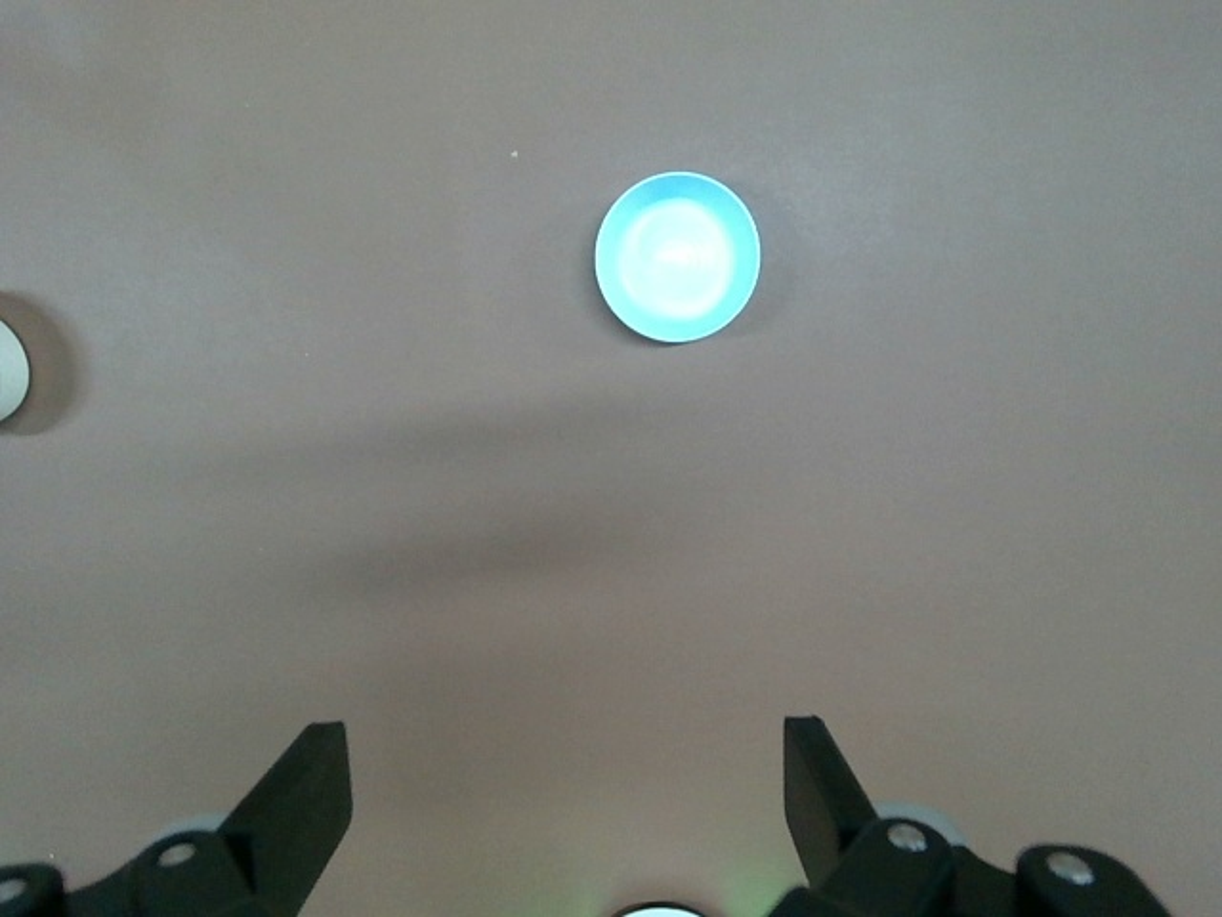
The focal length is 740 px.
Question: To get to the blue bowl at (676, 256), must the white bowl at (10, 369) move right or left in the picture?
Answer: right

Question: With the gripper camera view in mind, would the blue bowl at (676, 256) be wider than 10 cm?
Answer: yep

